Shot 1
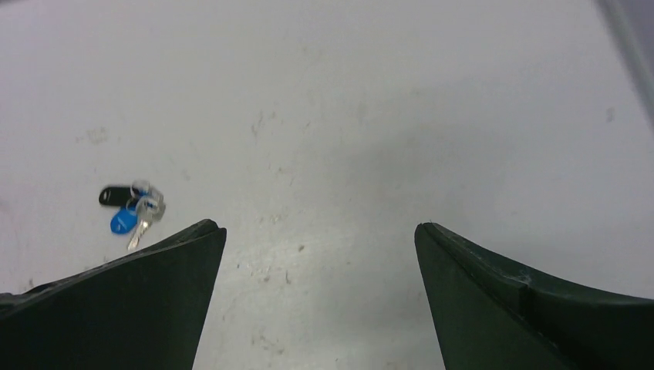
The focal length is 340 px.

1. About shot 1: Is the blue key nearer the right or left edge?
left
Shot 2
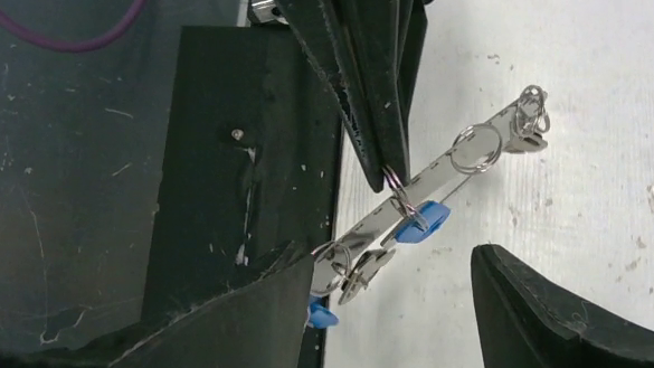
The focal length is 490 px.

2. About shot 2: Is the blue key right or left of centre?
right
